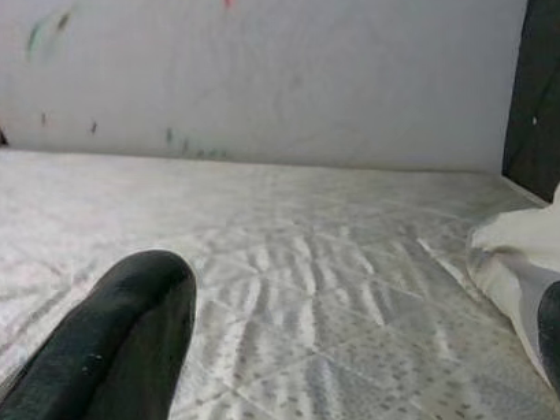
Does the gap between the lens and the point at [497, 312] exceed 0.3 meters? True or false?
True.
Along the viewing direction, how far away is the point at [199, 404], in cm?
Approximately 44.4 centimeters.
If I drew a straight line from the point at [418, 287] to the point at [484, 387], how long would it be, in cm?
Roughly 22.7 centimeters in a straight line.
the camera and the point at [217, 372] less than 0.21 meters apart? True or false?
False.
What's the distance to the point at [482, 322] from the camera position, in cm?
The depth is 61.2 centimeters.
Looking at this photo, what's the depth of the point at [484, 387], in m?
Roughly 0.478 meters.
